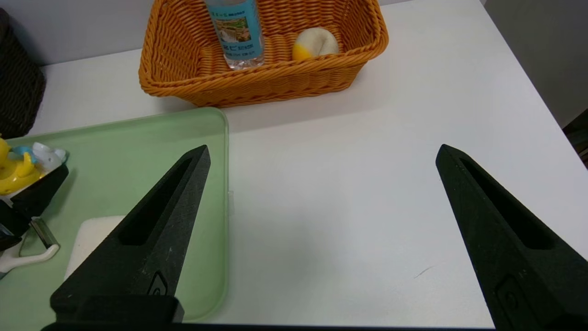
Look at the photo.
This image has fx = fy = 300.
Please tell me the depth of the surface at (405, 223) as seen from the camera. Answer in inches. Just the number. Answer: 12.7
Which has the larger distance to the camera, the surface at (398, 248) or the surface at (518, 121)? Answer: surface at (518, 121)
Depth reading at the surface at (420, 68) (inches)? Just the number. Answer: 16.6
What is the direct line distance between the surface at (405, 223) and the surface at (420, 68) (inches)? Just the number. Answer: 9.2
